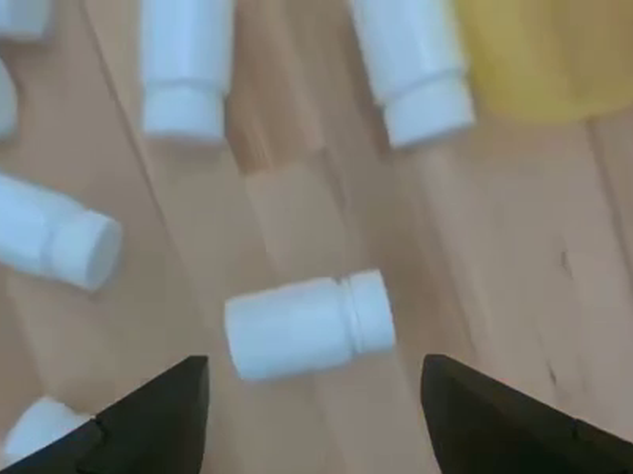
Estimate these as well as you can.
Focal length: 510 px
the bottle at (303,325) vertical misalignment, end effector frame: 0.034 m down
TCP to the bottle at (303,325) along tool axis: 0.098 m
